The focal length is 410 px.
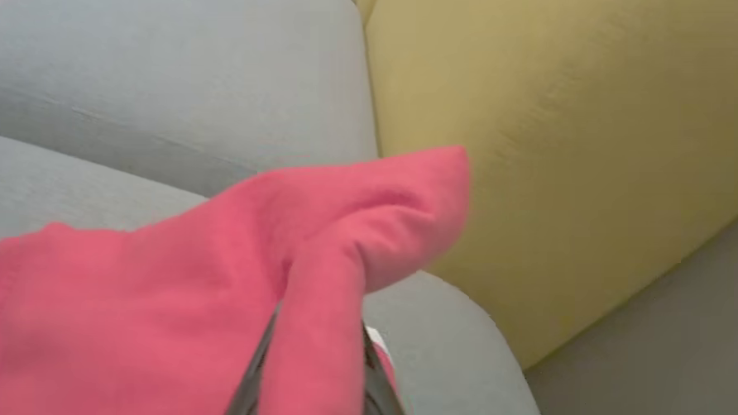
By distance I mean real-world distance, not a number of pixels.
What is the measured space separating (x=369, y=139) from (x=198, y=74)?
26.6 centimetres

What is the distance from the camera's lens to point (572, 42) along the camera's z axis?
0.39m

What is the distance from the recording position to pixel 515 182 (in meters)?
0.44

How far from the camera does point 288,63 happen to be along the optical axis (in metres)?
0.68

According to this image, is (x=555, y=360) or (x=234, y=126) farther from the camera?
(x=555, y=360)

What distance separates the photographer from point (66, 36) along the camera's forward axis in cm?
45.4

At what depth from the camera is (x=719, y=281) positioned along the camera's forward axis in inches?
18.41

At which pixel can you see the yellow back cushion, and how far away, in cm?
(567, 110), 40.1 cm

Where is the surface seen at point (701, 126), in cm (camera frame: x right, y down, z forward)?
(29.6, -7.0, 41.4)

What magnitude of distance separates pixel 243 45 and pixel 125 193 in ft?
1.37

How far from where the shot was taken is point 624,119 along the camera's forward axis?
40.4cm

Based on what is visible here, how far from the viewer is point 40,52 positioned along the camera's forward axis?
0.42m

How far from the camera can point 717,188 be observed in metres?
0.45

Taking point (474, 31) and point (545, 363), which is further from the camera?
point (545, 363)

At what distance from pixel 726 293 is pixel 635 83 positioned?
255 mm

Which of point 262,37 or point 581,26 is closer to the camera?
point 581,26

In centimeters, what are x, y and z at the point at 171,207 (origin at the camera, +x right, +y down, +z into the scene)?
(-16.0, -0.2, 31.9)

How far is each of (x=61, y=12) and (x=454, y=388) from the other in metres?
0.61

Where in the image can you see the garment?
[129, 375]
